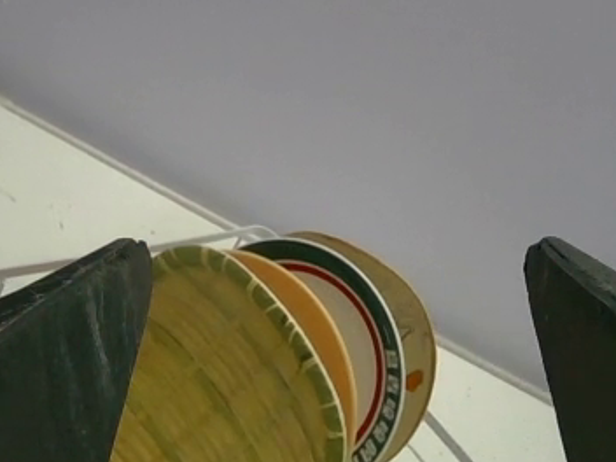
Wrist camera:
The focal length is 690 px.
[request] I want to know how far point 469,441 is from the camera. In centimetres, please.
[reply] About 81.1 centimetres.
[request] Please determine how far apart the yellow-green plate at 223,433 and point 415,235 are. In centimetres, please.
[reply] Estimated: 53.4 centimetres.
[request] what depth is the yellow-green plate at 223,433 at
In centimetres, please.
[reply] That's 39.3 centimetres.
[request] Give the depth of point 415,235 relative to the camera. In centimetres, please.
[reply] That's 88.2 centimetres.
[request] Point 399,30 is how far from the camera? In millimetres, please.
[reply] Approximately 727 millimetres.
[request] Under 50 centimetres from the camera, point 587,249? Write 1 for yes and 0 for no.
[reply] 0
